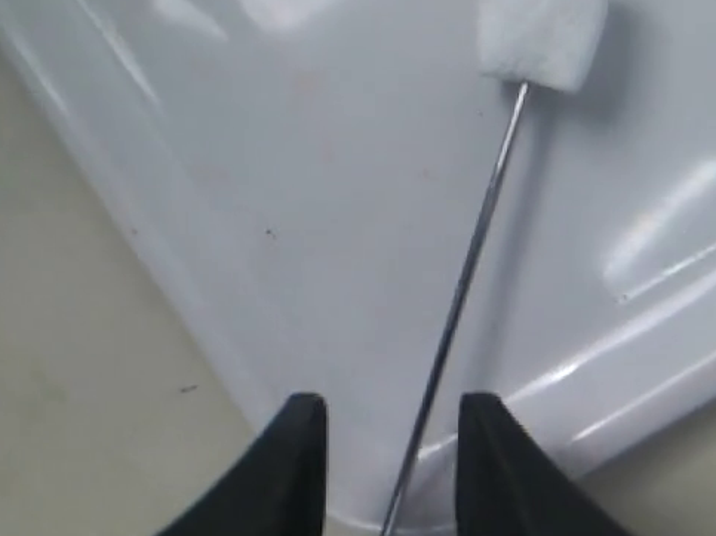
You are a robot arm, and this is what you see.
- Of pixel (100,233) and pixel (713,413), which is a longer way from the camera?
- pixel (100,233)
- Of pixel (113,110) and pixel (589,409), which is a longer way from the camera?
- pixel (113,110)
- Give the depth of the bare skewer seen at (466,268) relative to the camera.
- 14.5cm
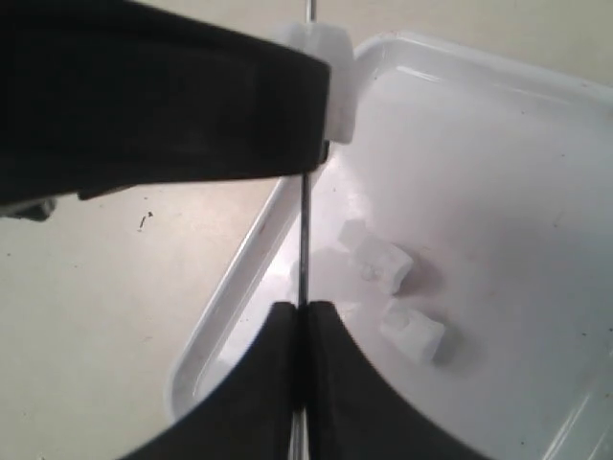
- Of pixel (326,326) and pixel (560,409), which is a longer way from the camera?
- pixel (560,409)
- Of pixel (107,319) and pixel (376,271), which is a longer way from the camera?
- pixel (107,319)
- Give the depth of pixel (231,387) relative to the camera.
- 7.8cm
